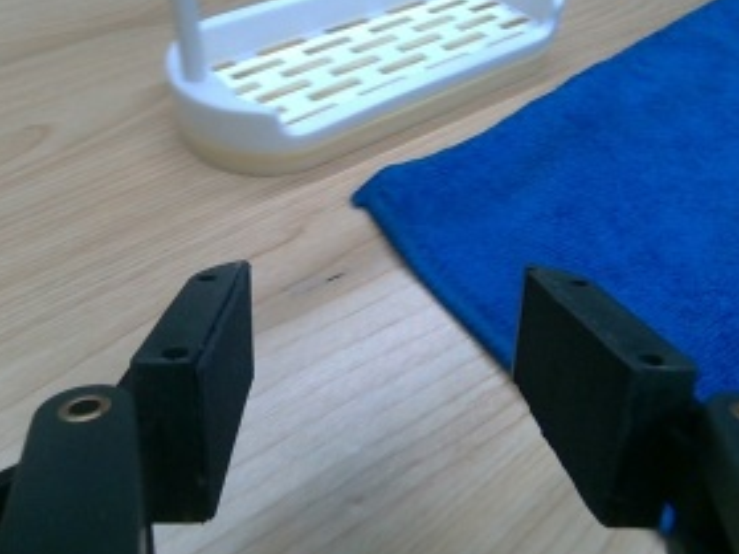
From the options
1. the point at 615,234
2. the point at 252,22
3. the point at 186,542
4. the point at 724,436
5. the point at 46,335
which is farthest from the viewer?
the point at 252,22

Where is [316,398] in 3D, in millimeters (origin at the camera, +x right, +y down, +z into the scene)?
(-13, 31, 144)

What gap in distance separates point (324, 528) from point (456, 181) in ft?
0.384

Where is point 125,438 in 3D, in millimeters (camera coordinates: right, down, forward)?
(-26, 17, 60)

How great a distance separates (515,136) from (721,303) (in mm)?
86

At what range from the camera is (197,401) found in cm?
7.0

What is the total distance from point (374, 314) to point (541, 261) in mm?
54

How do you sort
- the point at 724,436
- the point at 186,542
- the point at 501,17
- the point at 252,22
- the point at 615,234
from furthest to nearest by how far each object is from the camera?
the point at 501,17, the point at 252,22, the point at 615,234, the point at 186,542, the point at 724,436

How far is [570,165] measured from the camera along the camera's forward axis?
0.204 metres

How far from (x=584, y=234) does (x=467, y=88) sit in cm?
7.6

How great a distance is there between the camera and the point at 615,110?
227 millimetres

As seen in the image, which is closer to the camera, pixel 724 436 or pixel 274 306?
pixel 724 436

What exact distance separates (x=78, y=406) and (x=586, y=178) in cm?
17.9

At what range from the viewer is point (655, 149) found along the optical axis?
21.5 cm

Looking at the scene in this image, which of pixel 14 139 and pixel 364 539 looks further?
pixel 14 139

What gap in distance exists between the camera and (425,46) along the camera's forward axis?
230 mm

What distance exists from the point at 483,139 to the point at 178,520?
6.74 inches

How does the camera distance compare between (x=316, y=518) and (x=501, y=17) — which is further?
(x=501, y=17)

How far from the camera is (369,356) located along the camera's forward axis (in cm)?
15.3

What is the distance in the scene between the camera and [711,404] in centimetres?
6.9

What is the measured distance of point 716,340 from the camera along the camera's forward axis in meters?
0.162

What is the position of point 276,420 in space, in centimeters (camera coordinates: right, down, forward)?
(-2.3, 3.5, 13.9)

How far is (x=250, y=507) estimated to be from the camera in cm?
12.6
